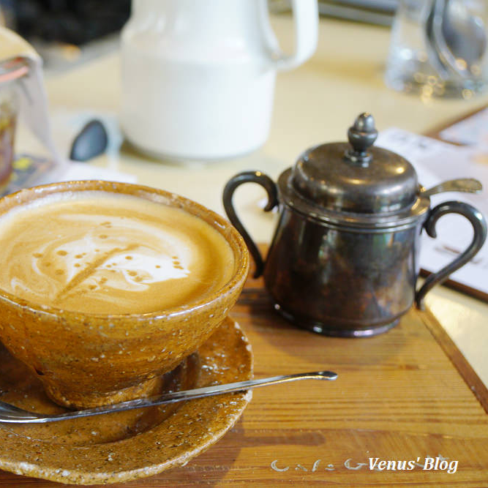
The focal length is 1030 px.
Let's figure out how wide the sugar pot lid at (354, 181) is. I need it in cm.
Approximately 6.2 centimetres
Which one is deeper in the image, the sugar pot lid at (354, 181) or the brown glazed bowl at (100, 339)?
The sugar pot lid
